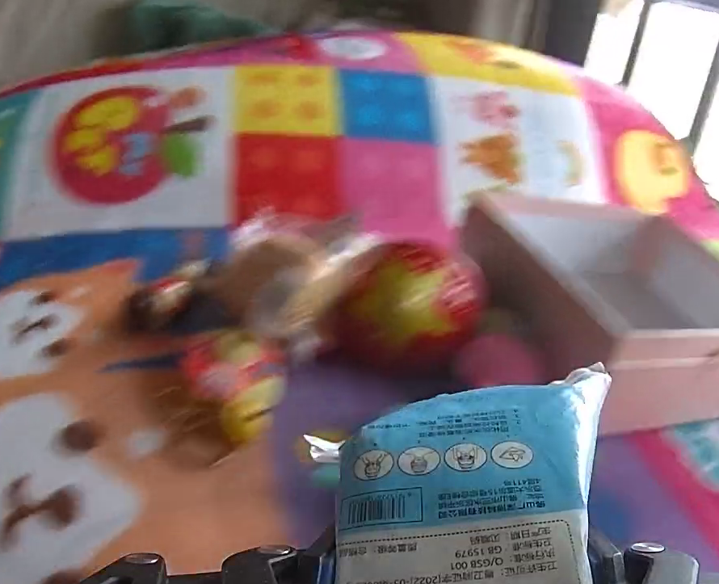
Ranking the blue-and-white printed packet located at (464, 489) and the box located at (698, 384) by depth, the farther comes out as the box.
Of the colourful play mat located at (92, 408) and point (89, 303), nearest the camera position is the colourful play mat located at (92, 408).
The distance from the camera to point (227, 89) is 540 mm.
